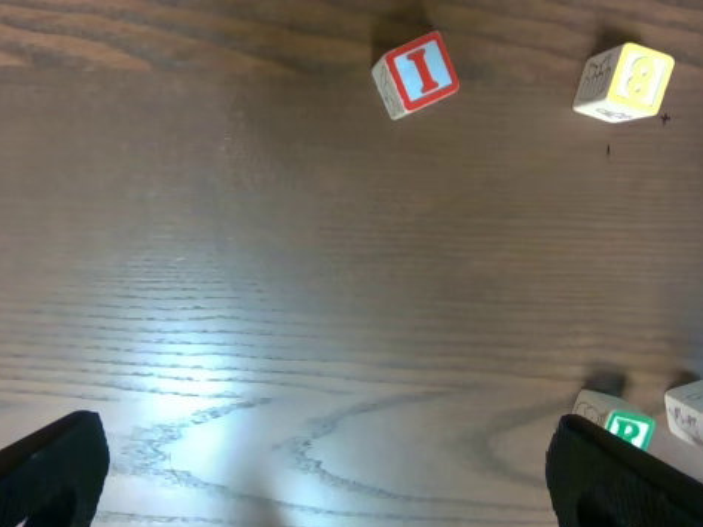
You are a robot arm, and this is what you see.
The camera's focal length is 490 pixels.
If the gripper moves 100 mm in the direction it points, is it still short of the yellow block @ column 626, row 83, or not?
yes
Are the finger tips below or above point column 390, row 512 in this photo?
above
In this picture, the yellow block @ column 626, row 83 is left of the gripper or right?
right
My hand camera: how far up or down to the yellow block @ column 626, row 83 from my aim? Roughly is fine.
up 49 mm
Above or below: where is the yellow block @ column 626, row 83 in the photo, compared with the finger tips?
above
